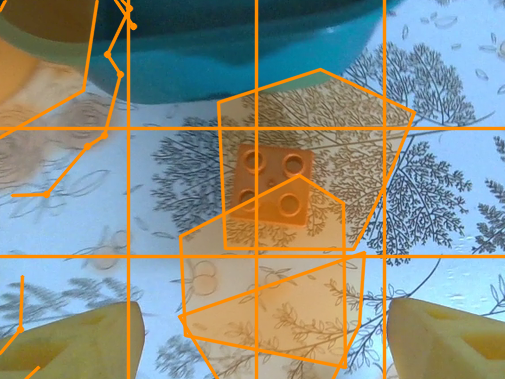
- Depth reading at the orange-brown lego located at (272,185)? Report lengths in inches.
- Approximately 5.5 inches.
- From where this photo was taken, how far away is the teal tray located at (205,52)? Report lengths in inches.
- Its depth is about 4.3 inches.
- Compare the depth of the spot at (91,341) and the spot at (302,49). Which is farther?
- The spot at (302,49) lies farther out.
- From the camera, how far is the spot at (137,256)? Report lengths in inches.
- The spot at (137,256) sits about 6.3 inches away.
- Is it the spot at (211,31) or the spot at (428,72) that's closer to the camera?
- Closer: the spot at (211,31)
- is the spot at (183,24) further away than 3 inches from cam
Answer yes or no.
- yes
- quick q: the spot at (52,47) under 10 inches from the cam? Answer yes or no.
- yes
